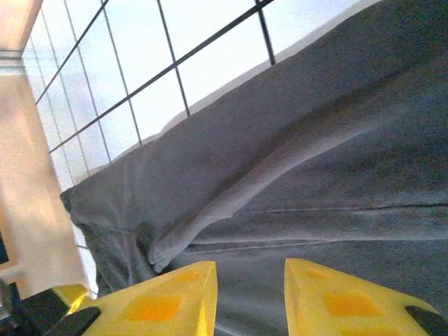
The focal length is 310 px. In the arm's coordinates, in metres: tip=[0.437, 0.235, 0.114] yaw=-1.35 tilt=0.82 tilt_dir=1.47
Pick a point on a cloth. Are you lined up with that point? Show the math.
Cloth: pixel (345, 160)
Spot straight below the gripper: (381, 195)
Gap right in the image ≈ -0.020 m
Gap up in the image ≈ 0.015 m
Image right, in the arm's axes = (cos(yaw), sin(yaw)) = (cos(-1.35), sin(-1.35)) = (0.219, -0.976)
Image up, in the arm's axes = (-sin(yaw), cos(yaw)) = (0.976, 0.219)
Move = gap right × image right + gap up × image up = -0.020 × (0.219, -0.976) + 0.015 × (0.976, 0.219) = (0.010, 0.023) m
Goal = tip + move = (0.437, 0.235) + (0.010, 0.023) = (0.447, 0.258) m
Distance to move = √(0.010² + 0.023²) = 0.025 m
Lined up (within 0.02 m)? 0.025 ≥ 0.02, so no
